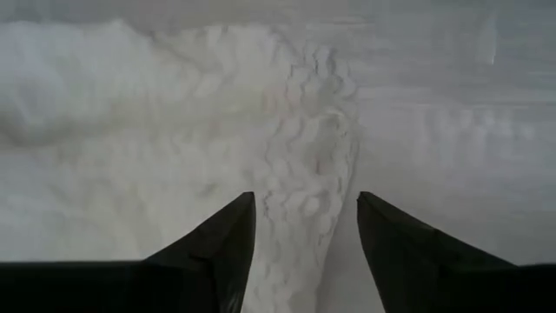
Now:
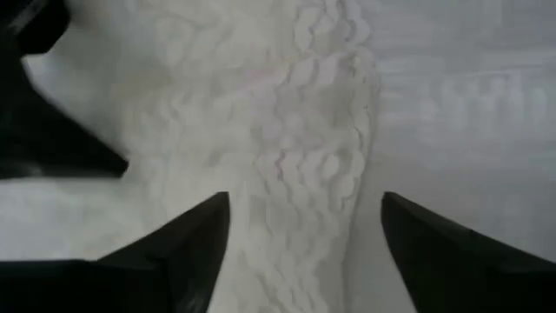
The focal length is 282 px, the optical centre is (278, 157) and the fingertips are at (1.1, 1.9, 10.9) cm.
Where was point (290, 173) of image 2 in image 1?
[274, 210]
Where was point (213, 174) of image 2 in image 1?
[205, 204]
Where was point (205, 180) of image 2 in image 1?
[197, 209]
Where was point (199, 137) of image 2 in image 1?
[195, 171]
